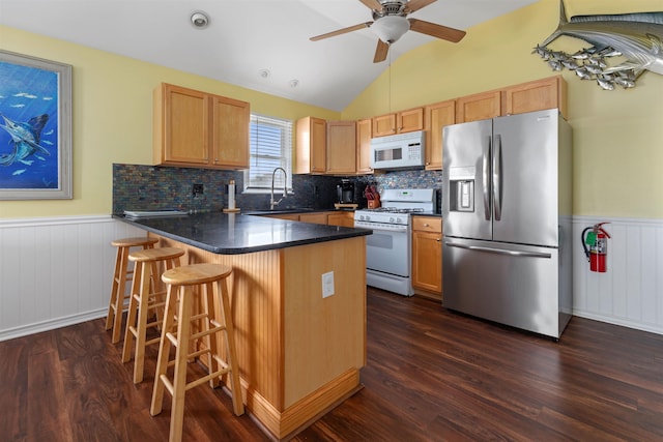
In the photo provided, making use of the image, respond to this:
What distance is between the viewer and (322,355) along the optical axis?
1.75 m

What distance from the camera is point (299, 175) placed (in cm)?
482

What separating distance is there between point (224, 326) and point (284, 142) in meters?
3.42

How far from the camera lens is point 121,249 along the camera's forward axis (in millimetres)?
2648

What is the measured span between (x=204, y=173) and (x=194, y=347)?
2103 mm

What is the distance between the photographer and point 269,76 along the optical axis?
4.07 meters

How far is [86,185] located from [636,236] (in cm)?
486

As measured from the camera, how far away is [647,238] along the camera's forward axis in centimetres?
272

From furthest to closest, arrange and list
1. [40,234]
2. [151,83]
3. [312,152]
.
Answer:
[312,152], [151,83], [40,234]

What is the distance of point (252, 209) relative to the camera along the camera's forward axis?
167 inches

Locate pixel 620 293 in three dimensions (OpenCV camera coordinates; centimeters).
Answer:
(253, 64, 286)

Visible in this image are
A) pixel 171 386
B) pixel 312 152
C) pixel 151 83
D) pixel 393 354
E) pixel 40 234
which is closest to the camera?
pixel 171 386

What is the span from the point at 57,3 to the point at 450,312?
169 inches

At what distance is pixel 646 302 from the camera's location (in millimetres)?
2730

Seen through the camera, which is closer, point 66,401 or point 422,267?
point 66,401

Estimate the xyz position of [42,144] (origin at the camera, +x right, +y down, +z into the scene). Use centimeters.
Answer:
(-242, -64, 274)

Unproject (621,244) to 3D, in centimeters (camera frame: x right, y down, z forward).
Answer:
(253, 21, 285)

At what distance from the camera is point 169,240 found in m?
2.75

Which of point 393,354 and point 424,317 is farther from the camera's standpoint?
point 424,317

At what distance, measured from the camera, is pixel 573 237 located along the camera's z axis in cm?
306

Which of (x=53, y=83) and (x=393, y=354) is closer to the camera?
(x=393, y=354)

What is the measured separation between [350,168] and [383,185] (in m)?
0.54

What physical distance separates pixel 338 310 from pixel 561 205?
6.95 feet
